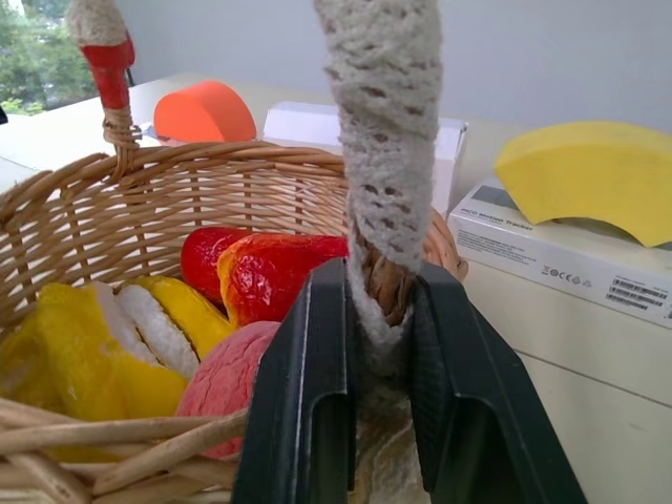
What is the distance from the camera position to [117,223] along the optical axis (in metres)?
0.22

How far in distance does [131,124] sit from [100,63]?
32 millimetres

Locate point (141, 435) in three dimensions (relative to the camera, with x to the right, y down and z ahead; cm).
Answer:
(-3.5, 3.4, 7.6)

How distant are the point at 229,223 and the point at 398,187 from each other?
0.21m

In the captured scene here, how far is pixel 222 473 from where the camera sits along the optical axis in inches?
3.11

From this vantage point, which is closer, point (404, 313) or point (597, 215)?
point (404, 313)

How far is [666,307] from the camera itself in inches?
9.94

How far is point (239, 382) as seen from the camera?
0.12 m

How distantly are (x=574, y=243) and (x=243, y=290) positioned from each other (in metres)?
0.23

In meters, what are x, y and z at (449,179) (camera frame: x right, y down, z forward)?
(0.093, -0.057, 0.324)

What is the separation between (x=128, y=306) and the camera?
0.20 metres

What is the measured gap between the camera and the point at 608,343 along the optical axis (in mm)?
244

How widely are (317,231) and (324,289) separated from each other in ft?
0.60

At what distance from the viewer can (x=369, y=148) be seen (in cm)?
6.2

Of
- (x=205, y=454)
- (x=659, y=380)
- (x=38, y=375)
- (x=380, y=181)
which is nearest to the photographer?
(x=380, y=181)

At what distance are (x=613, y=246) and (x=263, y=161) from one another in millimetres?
236

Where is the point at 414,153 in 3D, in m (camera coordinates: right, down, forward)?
(0.012, -0.015, 0.062)

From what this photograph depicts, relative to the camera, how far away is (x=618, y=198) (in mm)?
264

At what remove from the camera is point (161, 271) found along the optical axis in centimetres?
24.6

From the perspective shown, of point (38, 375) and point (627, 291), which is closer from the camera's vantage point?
point (38, 375)

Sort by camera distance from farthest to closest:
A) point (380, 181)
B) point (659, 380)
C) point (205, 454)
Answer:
point (659, 380) > point (205, 454) > point (380, 181)

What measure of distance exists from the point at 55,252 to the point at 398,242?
19.7 cm

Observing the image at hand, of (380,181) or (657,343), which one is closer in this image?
(380,181)
